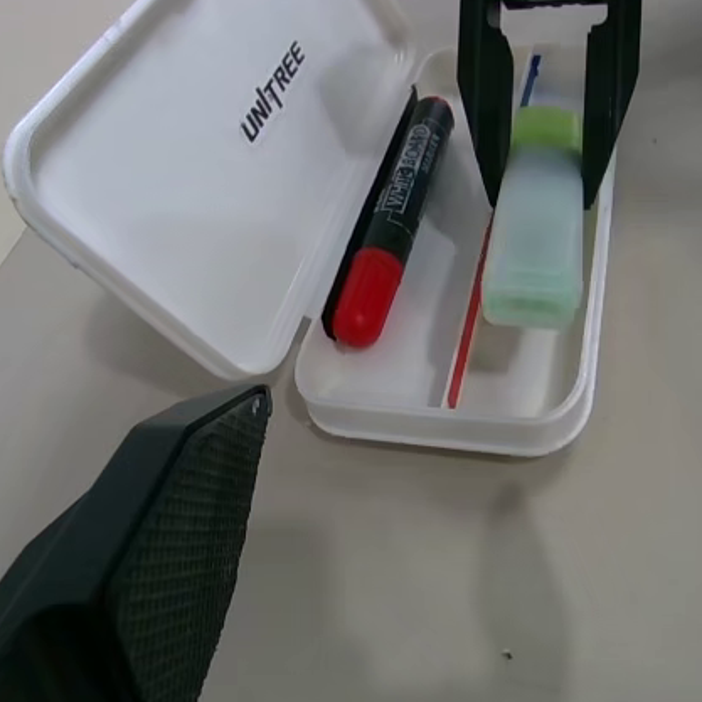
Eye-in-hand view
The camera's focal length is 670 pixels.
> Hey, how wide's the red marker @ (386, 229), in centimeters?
about 1.6cm
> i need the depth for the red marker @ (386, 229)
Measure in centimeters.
about 22.8cm
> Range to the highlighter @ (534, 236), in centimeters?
about 18.7cm
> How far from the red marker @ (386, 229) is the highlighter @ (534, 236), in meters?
about 0.062m
